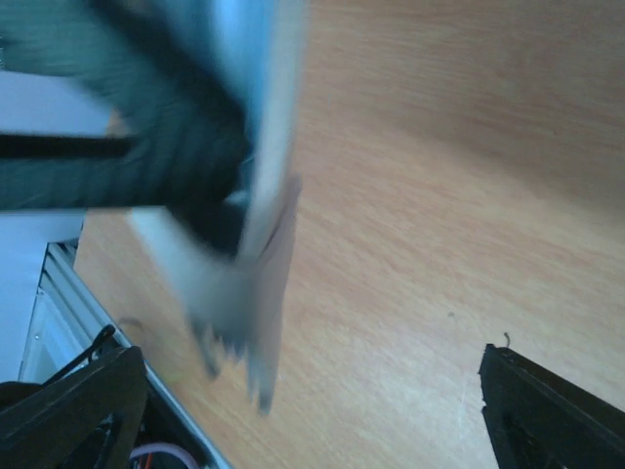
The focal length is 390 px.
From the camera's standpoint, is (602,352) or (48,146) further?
(602,352)

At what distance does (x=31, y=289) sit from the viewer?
0.56 metres

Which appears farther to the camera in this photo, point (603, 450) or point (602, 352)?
point (602, 352)

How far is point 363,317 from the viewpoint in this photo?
24.2 centimetres

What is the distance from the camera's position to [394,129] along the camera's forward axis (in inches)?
9.28

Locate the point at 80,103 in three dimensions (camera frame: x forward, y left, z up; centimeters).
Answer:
(51.3, 30.9, 17.3)

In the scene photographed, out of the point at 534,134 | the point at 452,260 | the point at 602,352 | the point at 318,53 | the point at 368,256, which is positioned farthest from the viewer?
the point at 318,53

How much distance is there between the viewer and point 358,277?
246 millimetres

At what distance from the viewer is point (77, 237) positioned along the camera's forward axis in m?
0.57

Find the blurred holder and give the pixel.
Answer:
(261, 254)

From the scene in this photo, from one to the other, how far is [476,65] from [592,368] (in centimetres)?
16.1

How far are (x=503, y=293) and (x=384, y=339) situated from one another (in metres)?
0.07

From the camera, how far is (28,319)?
1.892 ft

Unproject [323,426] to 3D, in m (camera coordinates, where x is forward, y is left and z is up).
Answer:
(0.257, -0.009, -0.131)

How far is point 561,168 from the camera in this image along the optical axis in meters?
0.18

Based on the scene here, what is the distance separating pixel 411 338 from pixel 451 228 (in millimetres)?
68

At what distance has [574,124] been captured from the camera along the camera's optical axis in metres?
0.18

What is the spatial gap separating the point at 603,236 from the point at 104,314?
477mm
